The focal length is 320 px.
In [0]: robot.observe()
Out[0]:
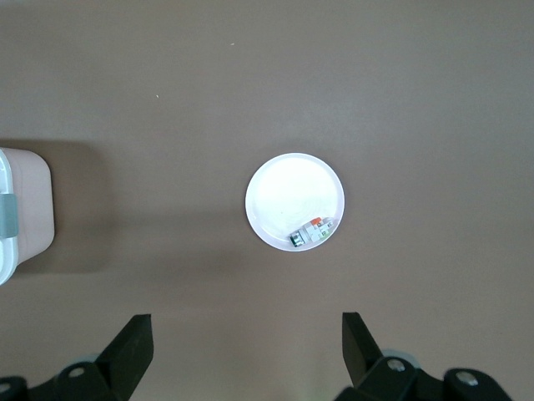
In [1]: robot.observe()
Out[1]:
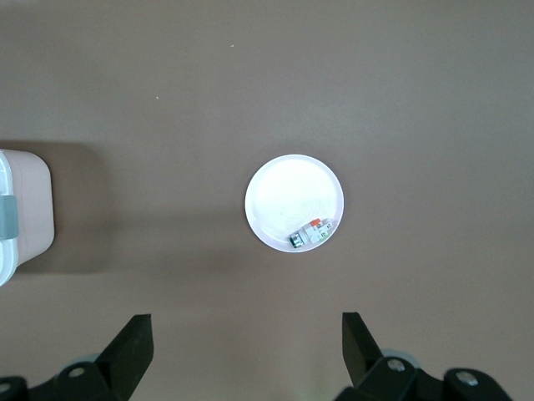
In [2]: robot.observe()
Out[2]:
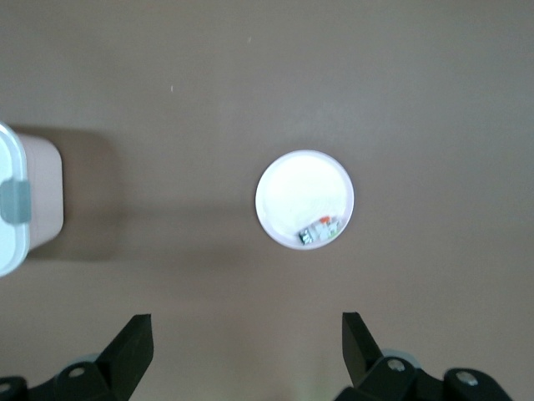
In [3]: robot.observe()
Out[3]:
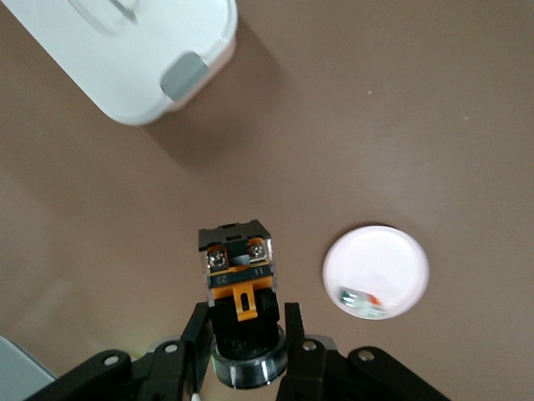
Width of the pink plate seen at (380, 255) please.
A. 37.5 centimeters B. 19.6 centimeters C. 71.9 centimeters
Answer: B
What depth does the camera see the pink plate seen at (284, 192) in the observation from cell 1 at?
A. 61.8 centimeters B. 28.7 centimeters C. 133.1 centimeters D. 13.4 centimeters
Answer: A
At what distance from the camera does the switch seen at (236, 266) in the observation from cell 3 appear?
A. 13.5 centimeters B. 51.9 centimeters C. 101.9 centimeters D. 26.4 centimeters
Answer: A
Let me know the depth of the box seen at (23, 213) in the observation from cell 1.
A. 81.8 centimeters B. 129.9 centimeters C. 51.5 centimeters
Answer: C
